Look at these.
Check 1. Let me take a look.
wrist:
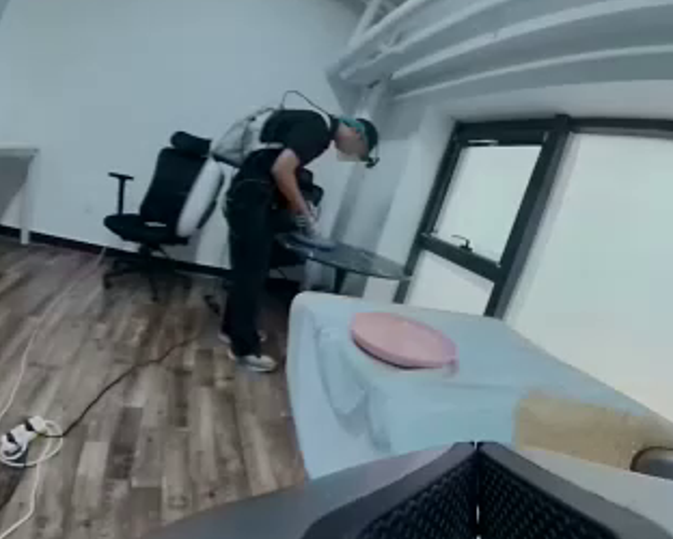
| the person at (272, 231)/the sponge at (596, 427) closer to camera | the sponge |
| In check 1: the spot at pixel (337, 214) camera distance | 2816 millimeters |
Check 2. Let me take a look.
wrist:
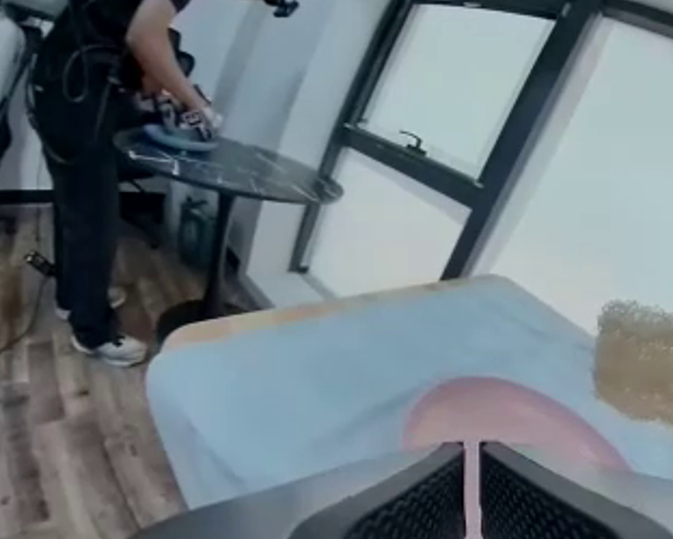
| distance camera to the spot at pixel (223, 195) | 1192 millimeters |
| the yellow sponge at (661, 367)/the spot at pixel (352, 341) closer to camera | the yellow sponge at (661, 367) |
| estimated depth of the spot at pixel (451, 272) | 1155 millimeters |
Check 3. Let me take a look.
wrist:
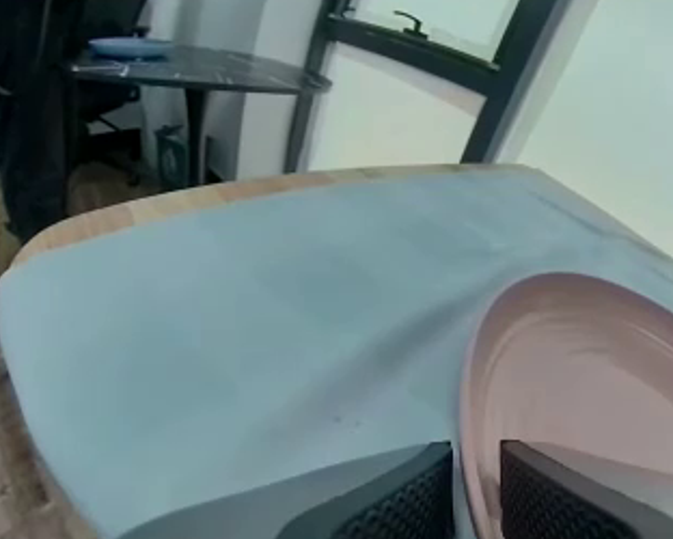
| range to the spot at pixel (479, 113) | 871 millimeters |
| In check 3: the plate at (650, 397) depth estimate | 114 millimeters |
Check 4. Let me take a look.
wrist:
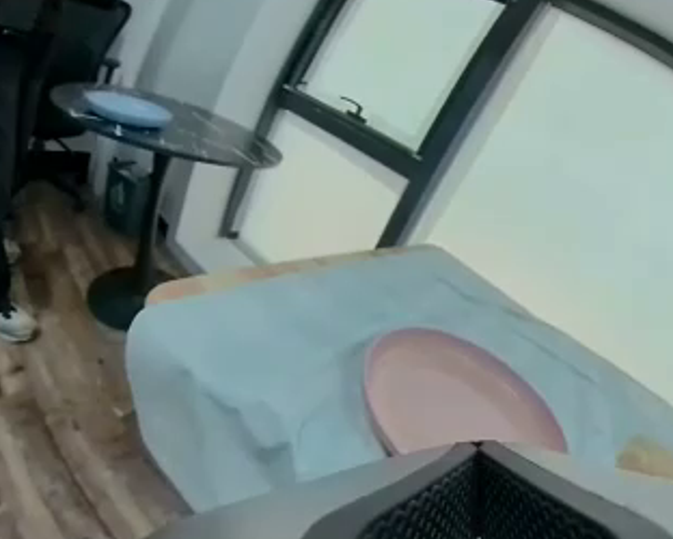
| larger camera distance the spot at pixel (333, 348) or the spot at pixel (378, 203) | the spot at pixel (378, 203) |
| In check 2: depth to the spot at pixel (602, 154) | 780 millimeters |
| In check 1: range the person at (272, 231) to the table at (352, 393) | 1368 millimeters |
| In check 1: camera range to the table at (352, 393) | 577 millimeters |
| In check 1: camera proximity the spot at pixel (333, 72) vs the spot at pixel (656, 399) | the spot at pixel (656, 399) |
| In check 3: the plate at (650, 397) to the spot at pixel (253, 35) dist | 1570 millimeters |
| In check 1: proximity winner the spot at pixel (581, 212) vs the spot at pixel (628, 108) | the spot at pixel (628, 108) |
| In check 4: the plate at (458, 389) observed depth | 354 millimeters |
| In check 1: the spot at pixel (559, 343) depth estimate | 1147 millimeters |
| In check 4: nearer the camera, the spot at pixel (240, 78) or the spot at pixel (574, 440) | the spot at pixel (574, 440) |
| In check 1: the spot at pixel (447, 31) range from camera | 1398 millimeters |
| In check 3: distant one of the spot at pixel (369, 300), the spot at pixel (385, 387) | the spot at pixel (369, 300) |
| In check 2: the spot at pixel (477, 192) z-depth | 1080 millimeters |
